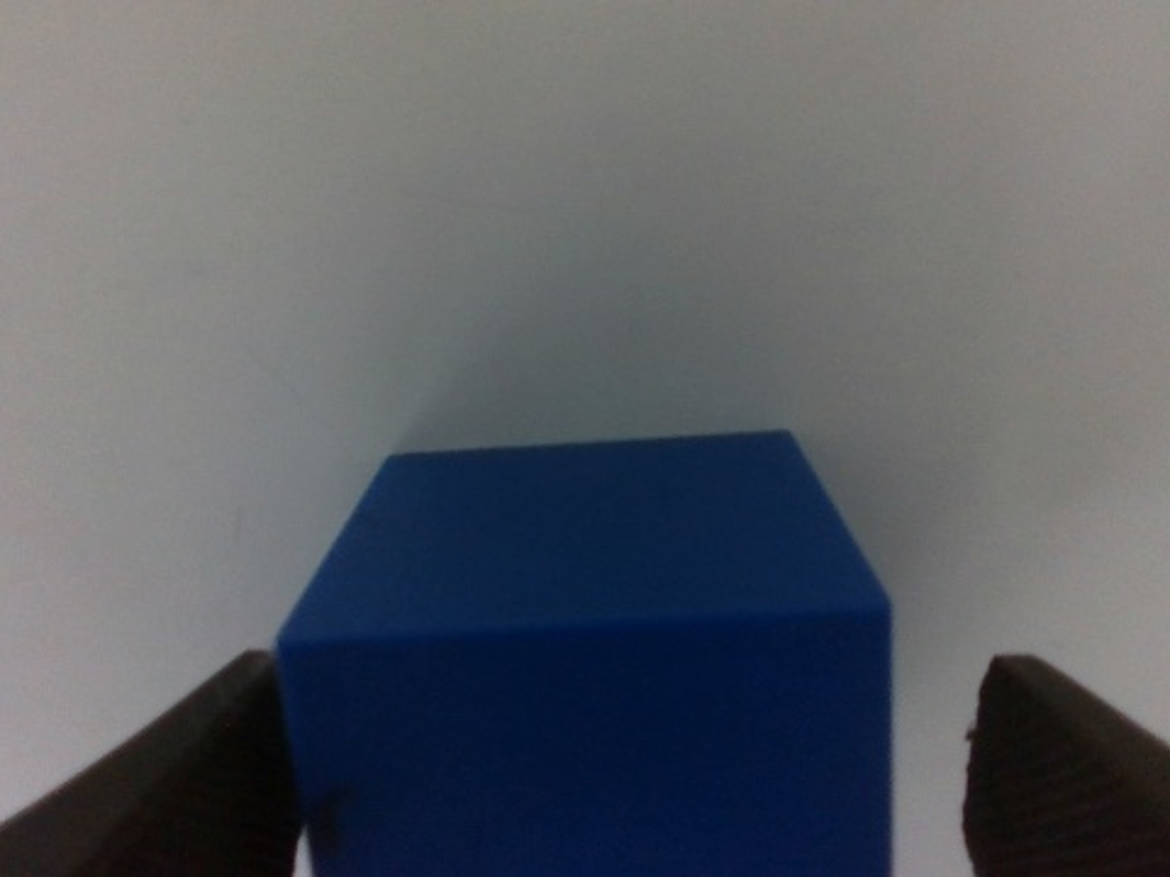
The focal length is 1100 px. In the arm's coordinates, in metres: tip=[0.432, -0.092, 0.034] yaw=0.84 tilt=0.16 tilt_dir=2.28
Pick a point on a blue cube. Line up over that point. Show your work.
Blue cube: at (581, 646)
Going straight down, the gripper lands at: (632, 741)
Gap right in the picture ≈ -0.006 m
Gap up in the picture ≈ 0.020 m
Picture right, in the arm's axes = (cos(yaw), sin(yaw)) = (cos(0.84), sin(0.84)) = (0.667, 0.745)
Picture up, in the arm's axes = (-sin(yaw), cos(yaw)) = (-0.745, 0.667)
Move = gap right × picture right + gap up × picture up = -0.006 × (0.667, 0.745) + 0.020 × (-0.745, 0.667) = (-0.019, 0.009) m
New position = tip + move = (0.432, -0.092) + (-0.019, 0.009) = (0.413, -0.083) m
Distance to move = √((-0.019)² + 0.009²) = 0.021 m
Lined up to begin with (within 0.02 m)? 0.021 ≥ 0.02, so no
